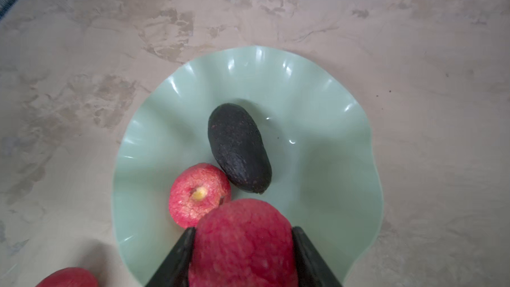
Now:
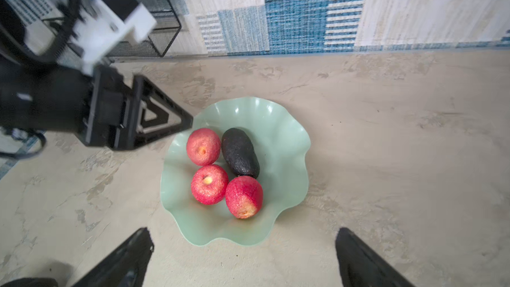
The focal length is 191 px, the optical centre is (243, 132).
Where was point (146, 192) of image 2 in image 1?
[97, 195]
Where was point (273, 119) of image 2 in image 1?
[294, 85]
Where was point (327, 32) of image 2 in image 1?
out of view
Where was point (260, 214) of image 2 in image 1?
hidden
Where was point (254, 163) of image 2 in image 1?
[264, 168]
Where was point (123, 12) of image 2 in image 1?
moved
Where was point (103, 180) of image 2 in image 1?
[29, 173]
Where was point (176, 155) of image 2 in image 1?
[133, 149]
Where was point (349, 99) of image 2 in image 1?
[402, 54]
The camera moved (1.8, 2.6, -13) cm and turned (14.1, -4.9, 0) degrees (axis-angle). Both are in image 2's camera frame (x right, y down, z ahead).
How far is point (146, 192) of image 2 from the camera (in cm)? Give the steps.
Match in image 1: (97, 195)
Lens distortion: small
Without the rotation = (97, 195) rotated by (-14.1, 4.9, 0) degrees = (106, 247)
Parallax in y = 247 - 192 = 55 px
Pixels from centre = 247 - 132 = 115 px
Depth = (focal length * move down - pixels from centre * move ahead) / parallax = (191 * 2.6 - 115 * (-13)) / 55 = (496.6 - (-1495)) / 55 = 1991.6 / 55 = 36.2 cm
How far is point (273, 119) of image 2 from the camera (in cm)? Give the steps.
Match in image 1: (294, 85)
Lens distortion: small
Without the rotation = (294, 85) rotated by (-14.1, 4.9, 0) degrees = (310, 132)
Parallax in x = 310 - 273 = 37 px
Pixels from centre = 310 - 243 = 67 px
Depth = (focal length * move right - pixels from centre * move ahead) / parallax = (191 * 1.8 - 67 * (-13)) / 37 = (343.8 - (-871)) / 37 = 1214.8 / 37 = 32.8 cm
